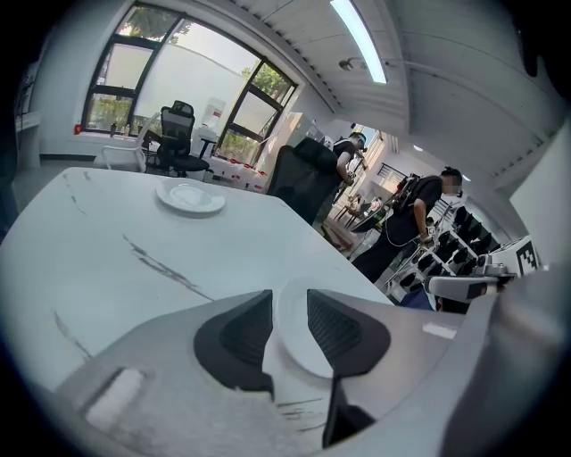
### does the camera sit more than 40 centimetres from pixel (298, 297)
No.

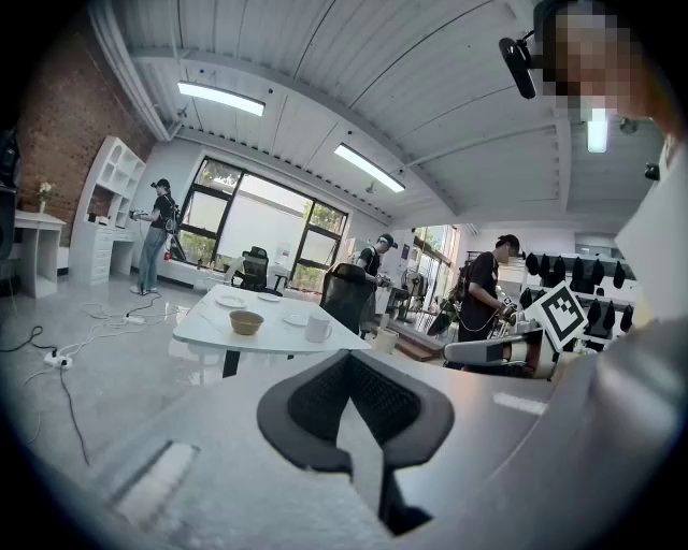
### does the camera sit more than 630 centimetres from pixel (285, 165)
No.

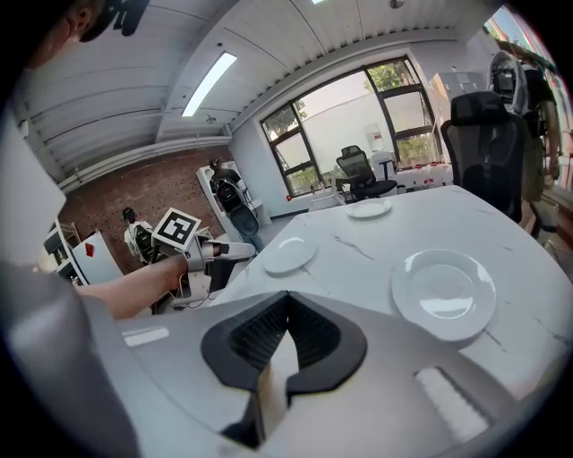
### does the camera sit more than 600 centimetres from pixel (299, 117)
No.

